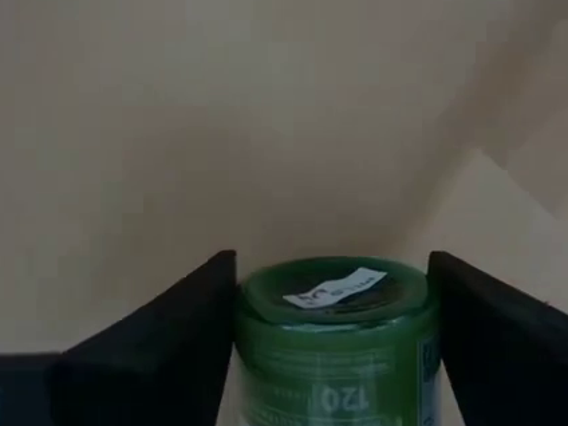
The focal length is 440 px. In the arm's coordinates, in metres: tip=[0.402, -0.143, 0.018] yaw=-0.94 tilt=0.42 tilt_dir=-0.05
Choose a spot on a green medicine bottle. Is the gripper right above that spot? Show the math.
Green medicine bottle: at (332, 344)
Spot straight below the gripper: (335, 276)
Error right in the image ≈ -0.012 m
Error up in the image ≈ -0.006 m
Image right, in the arm's axes = (cos(yaw), sin(yaw)) = (cos(-0.94), sin(-0.94)) = (0.590, -0.808)
Image up, in the arm's axes = (-sin(yaw), cos(yaw)) = (0.808, 0.590)
Move = error right × image right + error up × image up = -0.012 × (0.590, -0.808) + (-0.006) × (0.808, 0.590) = (-0.012, 0.006) m
New position = tip + move = (0.402, -0.143) + (-0.012, 0.006) = (0.390, -0.137) m
Distance to move = √((-0.012)² + 0.006²) = 0.013 m
Lined up (within 0.02 m)? 0.013 < 0.02, so yes
